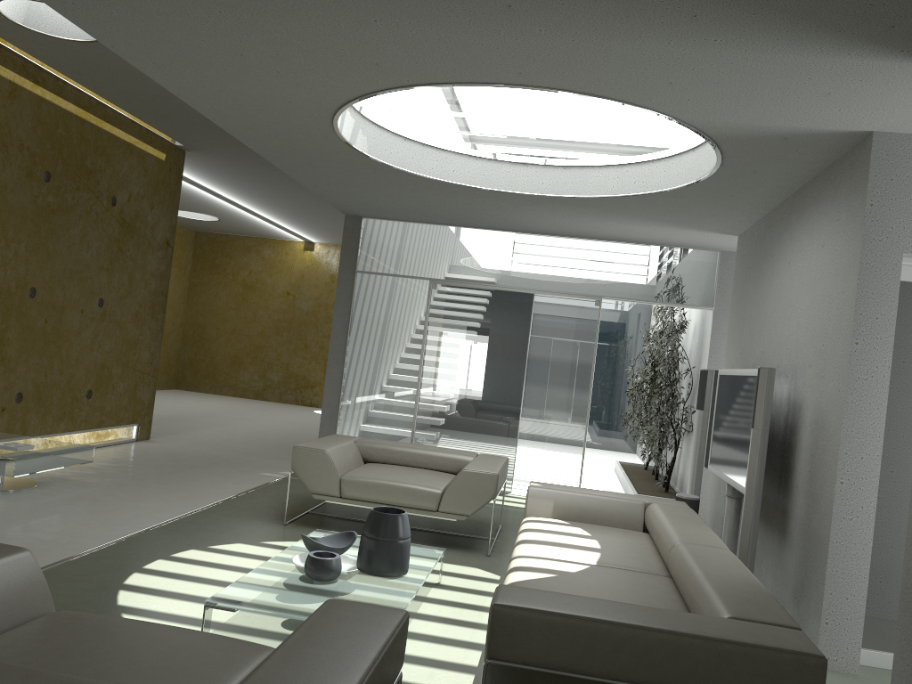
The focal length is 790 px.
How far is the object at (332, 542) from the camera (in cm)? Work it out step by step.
Edge pixels: (304, 543), (356, 538)
Physical size ≈ 27.9 cm
Size in pixels = sqrt((356 - 304)^2 + (543 - 538)^2) = 52 px
Distance = focal length * physical size / size in pixels = 790 * 27.9 / 52 = 423.9 cm
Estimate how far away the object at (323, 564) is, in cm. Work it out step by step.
Edge pixels: (304, 566), (341, 566)
Physical size ≈ 17.8 cm
Size in pixels = 341 - 304 = 37 px
Distance = focal length * physical size / size in pixels = 790 * 17.8 / 37 = 380.1 cm
